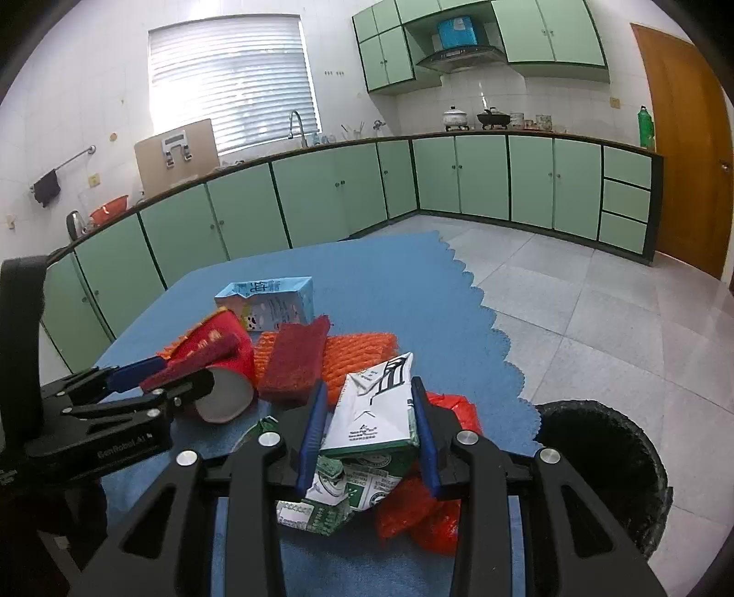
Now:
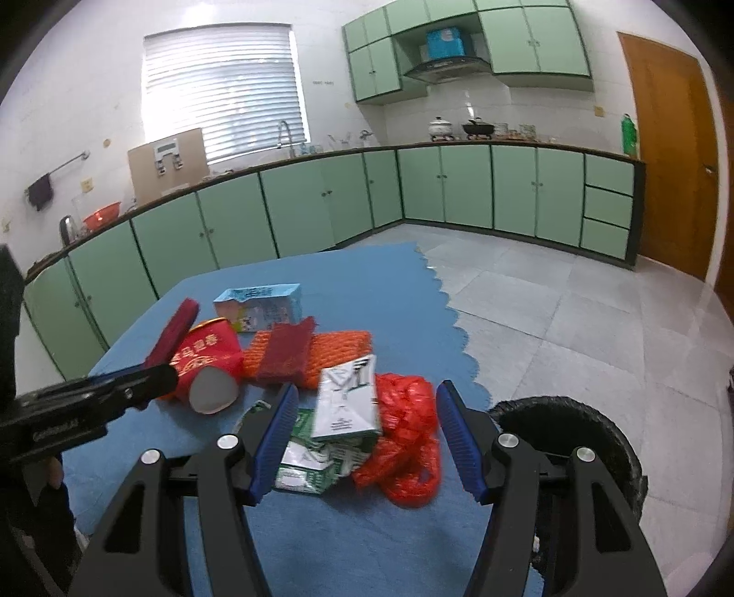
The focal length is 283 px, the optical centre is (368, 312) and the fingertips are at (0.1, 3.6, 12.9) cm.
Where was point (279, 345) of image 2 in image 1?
[285, 351]
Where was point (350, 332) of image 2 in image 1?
[372, 335]
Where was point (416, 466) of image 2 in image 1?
[454, 508]
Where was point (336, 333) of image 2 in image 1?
[354, 336]
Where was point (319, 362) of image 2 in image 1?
[335, 372]
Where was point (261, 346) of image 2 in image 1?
[266, 351]
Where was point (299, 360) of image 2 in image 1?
[310, 370]
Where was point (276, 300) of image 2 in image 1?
[284, 296]
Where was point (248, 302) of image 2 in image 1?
[253, 298]
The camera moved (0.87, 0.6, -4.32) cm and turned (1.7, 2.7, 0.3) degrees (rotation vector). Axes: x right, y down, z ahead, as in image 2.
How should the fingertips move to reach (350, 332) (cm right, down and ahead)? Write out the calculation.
Same point in image 1: (372, 335)
Lens distortion: small
Without the rotation = (372, 335) rotated by (-1.7, -2.7, -0.3) degrees = (359, 344)
Disparity in y = 344 − 332 = 12 px
Pixels from centre = 344 − 312 = 32 px
Depth = (focal length × move down − pixels from centre × move ahead) / disparity = (283 × 0.6 − 32 × (-4.32)) / 12 = (169.8 − (-138.24)) / 12 = 308.04 / 12 = 25.7 cm
Right of the camera = (x − centre x) × depth / focal length = (350 − 368) × 25.7 / 283 = -1.6 cm
Down from the camera = (y − centre y) × depth / focal length = (332 − 312) × 25.7 / 283 = 1.8 cm
Offset = (right, down, depth) − fingertips = (-1.6, 1.8, 25.7) − (0.1, 3.6, 12.9) = (-1.7, -1.8, 12.8) cm
Is that point where the fingertips would close? no
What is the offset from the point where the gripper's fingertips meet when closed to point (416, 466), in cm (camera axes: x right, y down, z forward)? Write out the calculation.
Same point in image 1: (454, 508)
Lens distortion: too large to triangulate
Depth ≈ 14.6 cm
Right of the camera ≈ 2.8 cm
Down from the camera ≈ 9.0 cm
Offset = (right, down, depth) − fingertips = (2.8, 9.0, 14.6) − (0.1, 3.6, 12.9) = (2.7, 5.4, 1.7) cm
Is that point where the fingertips would close? no
